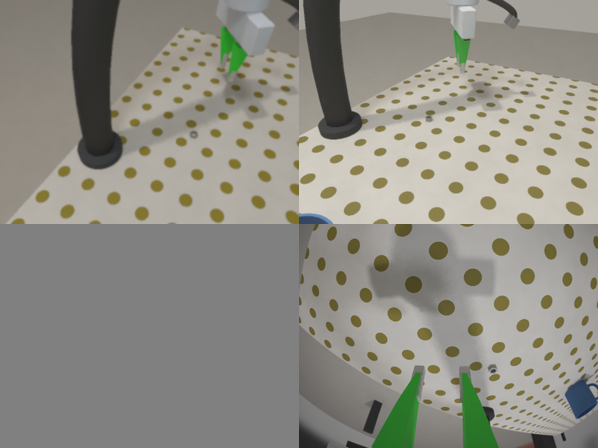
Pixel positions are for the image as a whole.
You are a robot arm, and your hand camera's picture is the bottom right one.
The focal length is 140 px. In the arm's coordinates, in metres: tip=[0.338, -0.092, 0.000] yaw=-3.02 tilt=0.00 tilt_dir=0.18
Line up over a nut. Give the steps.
Nut: pixel (492, 370)
Where the gripper would land: (445, 327)
Gap right in the image ≈ 0.090 m
Gap up in the image ≈ -0.096 m
Image right, in the arm's axes = (cos(yaw), sin(yaw)) = (cos(-3.02), sin(-3.02)) = (-0.993, -0.121)
Image up, in the arm's axes = (-sin(yaw), cos(yaw)) = (0.121, -0.993)
Move = gap right * image right + gap up * image up = 0.090 * (-0.993, -0.121) + (-0.096) * (0.121, -0.993) = (-0.101, 0.084) m
New position = tip + move = (0.338, -0.092) + (-0.101, 0.084) = (0.237, -0.008) m
Distance to move = sqrt((-0.101)^2 + 0.084^2) = 0.131 m
Lined up before moving (within 0.02 m)? 0.131 >= 0.02, so no
